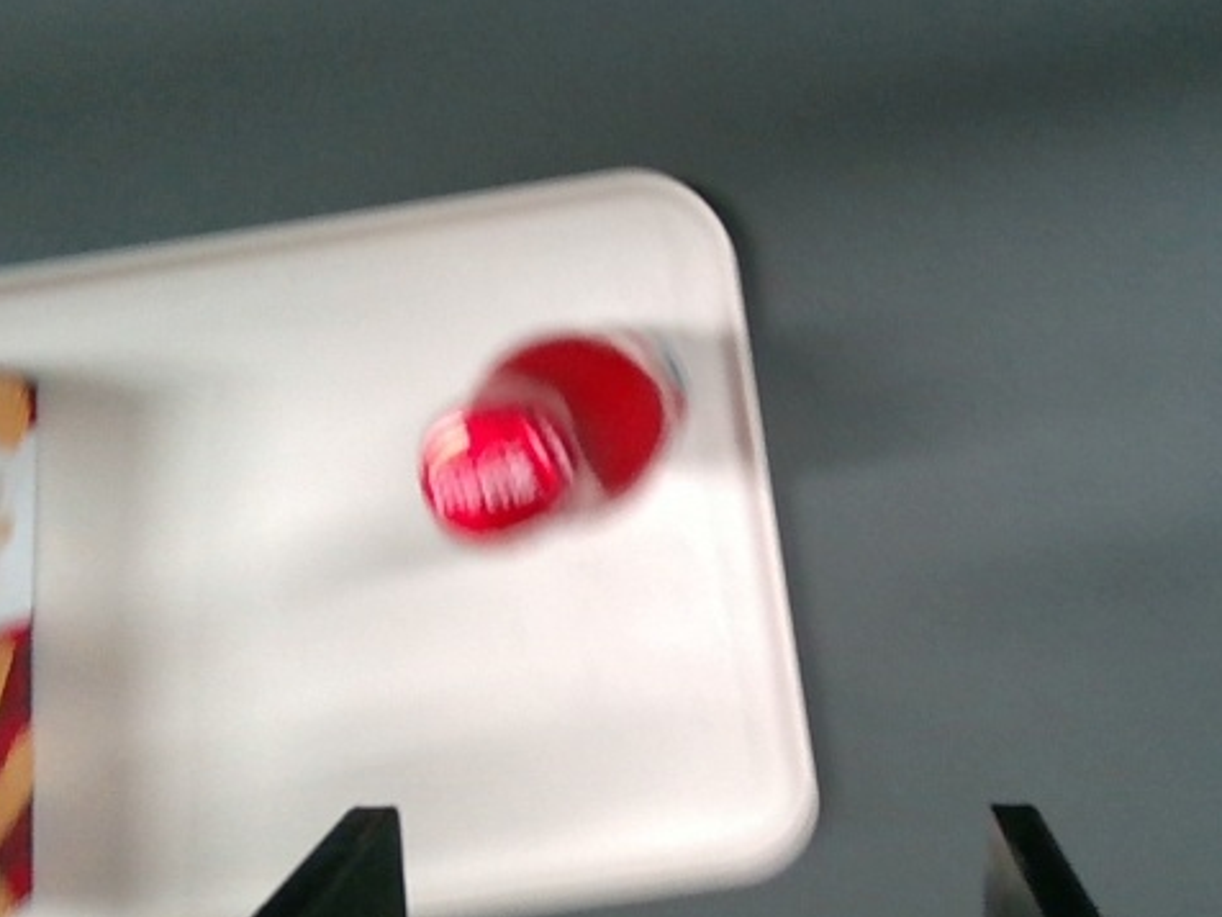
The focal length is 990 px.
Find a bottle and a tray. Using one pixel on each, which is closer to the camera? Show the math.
Bottle: pixel (542, 437), depth ~ 22.6 cm
Tray: pixel (427, 715), depth ~ 38.2 cm
Depths: 22.6 < 38.2
Closer: bottle
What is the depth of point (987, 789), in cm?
39.0
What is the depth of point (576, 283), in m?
0.36
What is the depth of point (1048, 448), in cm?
37.2
